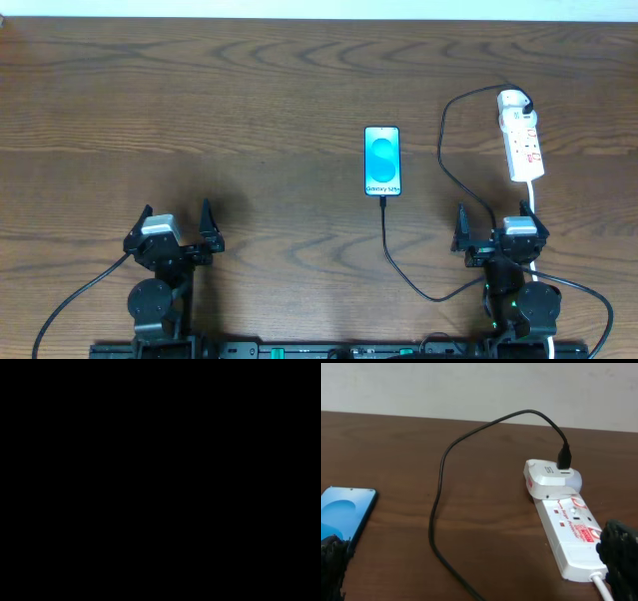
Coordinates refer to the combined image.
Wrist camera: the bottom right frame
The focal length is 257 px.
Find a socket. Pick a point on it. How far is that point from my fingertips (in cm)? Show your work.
Where the fingertips would meet: pixel (462, 552), depth ~ 9.5 cm
Socket: pixel (572, 525), depth ~ 30.0 cm
Forward = object depth - fingertip depth = 30.0 - 9.5 = 20.5 cm
Right of the fingertips ~ 12.9 cm
Down from the fingertips ~ 4.5 cm
Total distance = sqrt(forward**2 + right**2 + down**2) = sqrt(20.5**2 + 12.9**2 + 4.5**2) = 24.6 cm
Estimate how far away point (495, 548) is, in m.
0.295
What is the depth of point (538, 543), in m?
0.305
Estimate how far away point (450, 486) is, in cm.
38.7
